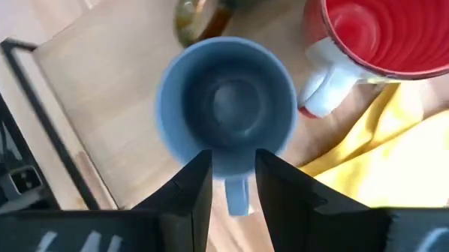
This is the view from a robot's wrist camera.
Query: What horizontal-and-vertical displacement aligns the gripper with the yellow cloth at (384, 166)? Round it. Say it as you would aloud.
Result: Right by twenty-two centimetres / down by twelve centimetres
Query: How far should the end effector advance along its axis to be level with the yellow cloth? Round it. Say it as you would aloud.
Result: Eighteen centimetres
